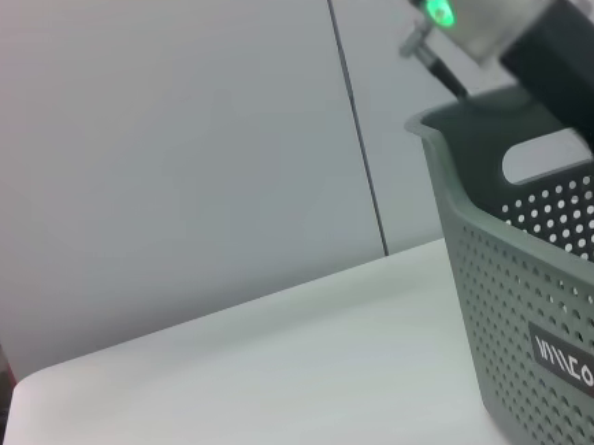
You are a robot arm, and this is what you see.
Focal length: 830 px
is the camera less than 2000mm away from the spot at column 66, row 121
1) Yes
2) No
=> 1
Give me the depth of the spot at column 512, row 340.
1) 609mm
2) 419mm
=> 2
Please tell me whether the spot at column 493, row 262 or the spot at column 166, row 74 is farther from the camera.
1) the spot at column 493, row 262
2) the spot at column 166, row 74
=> 2
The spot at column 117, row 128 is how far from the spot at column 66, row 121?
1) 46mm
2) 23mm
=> 1
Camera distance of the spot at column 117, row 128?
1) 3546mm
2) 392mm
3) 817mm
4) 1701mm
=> 3
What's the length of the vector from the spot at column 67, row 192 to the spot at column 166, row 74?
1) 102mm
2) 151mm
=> 2
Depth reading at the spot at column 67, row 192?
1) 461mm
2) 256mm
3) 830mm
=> 3
